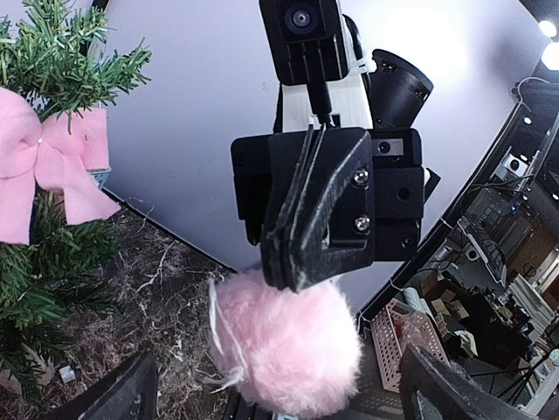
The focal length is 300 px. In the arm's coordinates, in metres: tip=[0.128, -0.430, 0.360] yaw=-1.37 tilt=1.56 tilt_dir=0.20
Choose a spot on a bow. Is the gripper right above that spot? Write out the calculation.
Bow: pixel (41, 153)
Spot straight below the gripper: (279, 370)
Error right in the picture ≈ -0.143 m
Error up in the picture ≈ 0.068 m
Picture right, in the arm's axes = (cos(yaw), sin(yaw)) = (cos(-1.37), sin(-1.37)) = (0.199, -0.980)
Picture up, in the arm's axes = (-sin(yaw), cos(yaw)) = (0.980, 0.199)
Move = error right × picture right + error up × picture up = -0.143 × (0.199, -0.980) + 0.068 × (0.980, 0.199) = (0.038, 0.154) m
New position = tip + move = (0.128, -0.430) + (0.038, 0.154) = (0.166, -0.276) m
Length of the move = √(0.038² + 0.154²) = 0.159 m
Lined up (within 0.02 m)? 0.159 ≥ 0.02, so no
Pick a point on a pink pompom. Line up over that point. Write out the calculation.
Pink pompom: pixel (298, 340)
Spot straight below the gripper: (279, 370)
Error right in the picture ≈ -0.005 m, after correcting for the viewing angle (in raw pixels, the point is right of the landing spot)
Error up in the picture ≈ -0.004 m
Picture right, in the arm's axes = (cos(yaw), sin(yaw)) = (cos(-1.37), sin(-1.37)) = (0.199, -0.980)
Picture up, in the arm's axes = (-sin(yaw), cos(yaw)) = (0.980, 0.199)
Move = error right × picture right + error up × picture up = -0.005 × (0.199, -0.980) + (-0.004) × (0.980, 0.199) = (-0.005, 0.004) m
New position = tip + move = (0.128, -0.430) + (-0.005, 0.004) = (0.123, -0.426) m
Length of the move = √((-0.005)² + 0.004²) = 0.006 m
Lined up before moving (within 0.02 m)? 0.006 < 0.02, so yes
